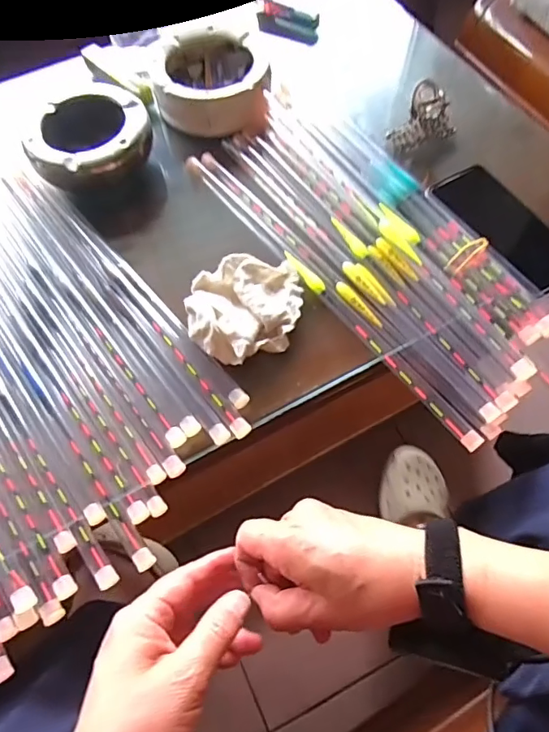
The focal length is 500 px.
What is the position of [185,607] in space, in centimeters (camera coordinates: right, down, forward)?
(-5.5, 15.1, 31.5)

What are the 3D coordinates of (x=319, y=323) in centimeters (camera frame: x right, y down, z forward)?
(4.4, -4.2, 49.2)

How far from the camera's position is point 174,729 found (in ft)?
0.841

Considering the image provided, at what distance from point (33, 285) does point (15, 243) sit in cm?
6.3

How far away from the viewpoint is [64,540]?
0.396 meters

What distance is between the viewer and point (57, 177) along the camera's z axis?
0.526 metres

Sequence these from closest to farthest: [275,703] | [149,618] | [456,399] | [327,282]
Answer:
[149,618] → [456,399] → [327,282] → [275,703]

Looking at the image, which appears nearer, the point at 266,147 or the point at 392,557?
the point at 392,557

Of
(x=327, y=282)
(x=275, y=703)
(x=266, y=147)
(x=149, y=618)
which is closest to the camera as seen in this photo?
(x=149, y=618)

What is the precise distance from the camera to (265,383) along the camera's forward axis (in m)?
0.455

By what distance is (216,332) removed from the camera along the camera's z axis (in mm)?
446

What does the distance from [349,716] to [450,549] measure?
609mm

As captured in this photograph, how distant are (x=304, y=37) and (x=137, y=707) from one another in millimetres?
783

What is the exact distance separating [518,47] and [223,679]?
1221 mm

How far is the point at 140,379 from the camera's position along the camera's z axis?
1.503 ft

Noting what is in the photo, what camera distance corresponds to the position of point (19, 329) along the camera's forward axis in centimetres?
48.1

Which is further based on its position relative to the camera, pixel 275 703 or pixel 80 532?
pixel 275 703

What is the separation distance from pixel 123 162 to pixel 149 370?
0.240 m

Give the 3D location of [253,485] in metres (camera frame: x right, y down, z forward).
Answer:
(-0.030, 0.174, 0.734)

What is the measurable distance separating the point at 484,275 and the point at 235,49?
0.427 m

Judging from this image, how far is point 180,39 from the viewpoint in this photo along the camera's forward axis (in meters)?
0.615

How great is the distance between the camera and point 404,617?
288 mm

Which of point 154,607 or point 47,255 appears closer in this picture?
point 154,607
